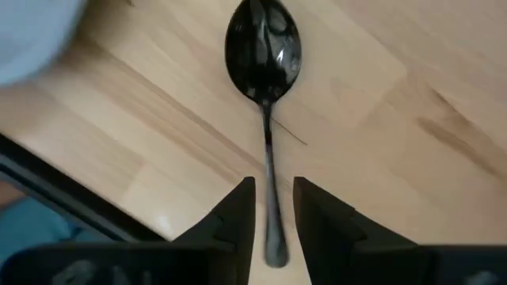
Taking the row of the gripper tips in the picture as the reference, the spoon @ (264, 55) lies above it.
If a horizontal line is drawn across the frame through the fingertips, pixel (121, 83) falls above it.
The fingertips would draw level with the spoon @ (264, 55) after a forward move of 3.9 centimeters.
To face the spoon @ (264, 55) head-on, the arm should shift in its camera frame up.
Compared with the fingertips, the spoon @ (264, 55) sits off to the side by 0.5 centimeters to the left.
